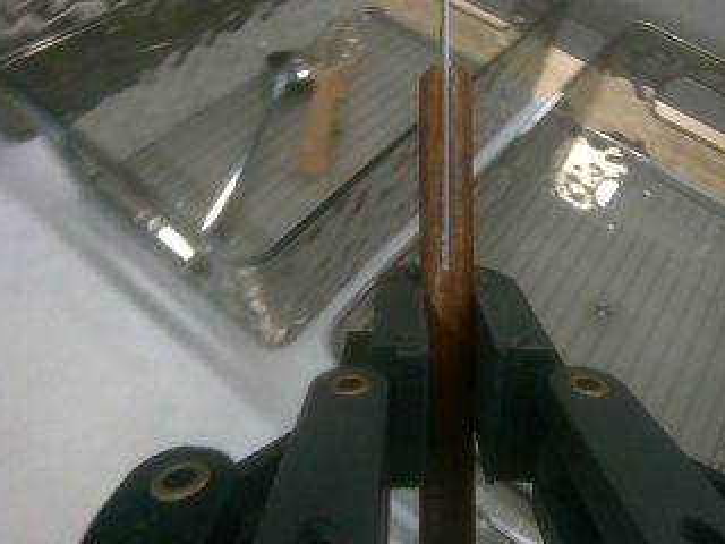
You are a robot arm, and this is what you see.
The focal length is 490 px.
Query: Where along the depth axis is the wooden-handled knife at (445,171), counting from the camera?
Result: 8.6 centimetres
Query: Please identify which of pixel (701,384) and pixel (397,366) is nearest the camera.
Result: pixel (397,366)
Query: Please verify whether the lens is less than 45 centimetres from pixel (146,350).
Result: yes
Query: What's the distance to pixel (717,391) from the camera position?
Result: 22.9 centimetres
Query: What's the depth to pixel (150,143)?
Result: 29.7 centimetres
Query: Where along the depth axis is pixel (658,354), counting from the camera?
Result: 23.8 centimetres
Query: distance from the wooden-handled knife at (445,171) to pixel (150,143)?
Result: 25.9 centimetres
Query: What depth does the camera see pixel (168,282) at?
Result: 25.1 centimetres
